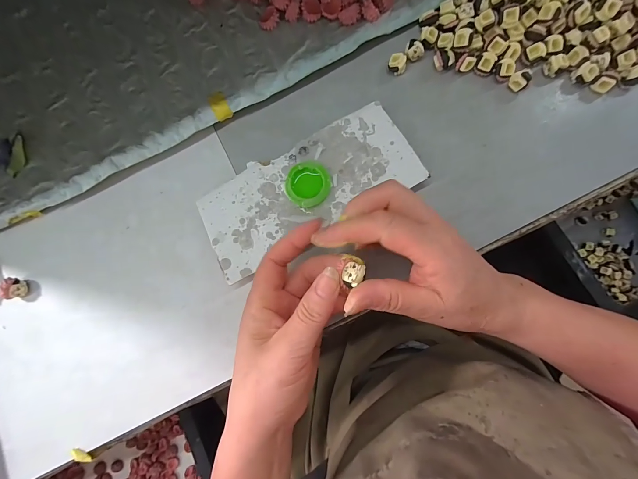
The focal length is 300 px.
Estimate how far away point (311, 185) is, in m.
0.253
